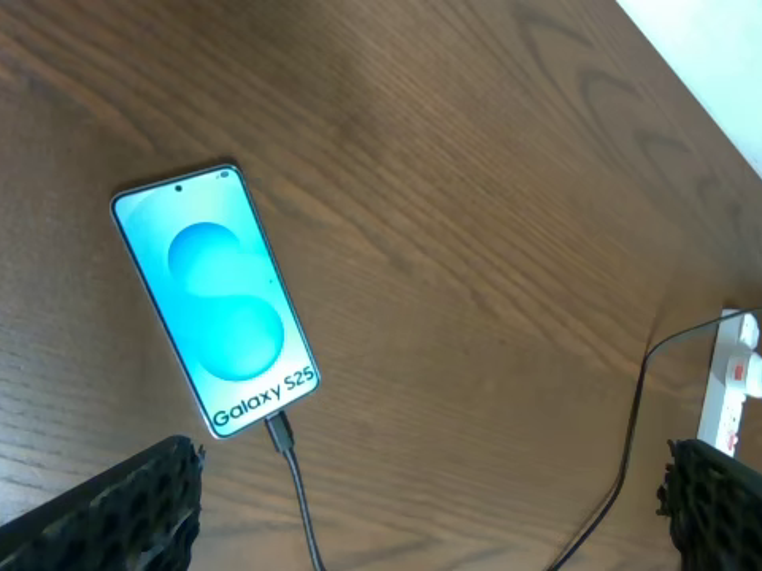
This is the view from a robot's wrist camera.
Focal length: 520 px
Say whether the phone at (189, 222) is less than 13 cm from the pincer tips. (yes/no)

no

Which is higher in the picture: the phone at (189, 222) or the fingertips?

the phone at (189, 222)

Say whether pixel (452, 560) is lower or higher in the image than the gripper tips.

lower

